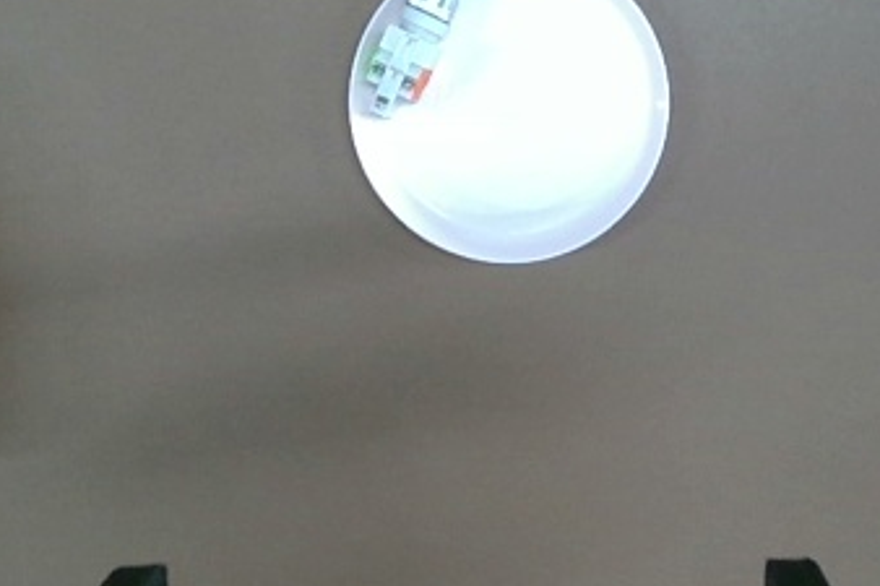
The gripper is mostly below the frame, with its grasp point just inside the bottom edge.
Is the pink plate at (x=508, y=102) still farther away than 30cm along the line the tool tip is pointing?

Yes

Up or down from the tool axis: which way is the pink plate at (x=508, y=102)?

Up

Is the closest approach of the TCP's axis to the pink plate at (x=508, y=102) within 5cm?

No

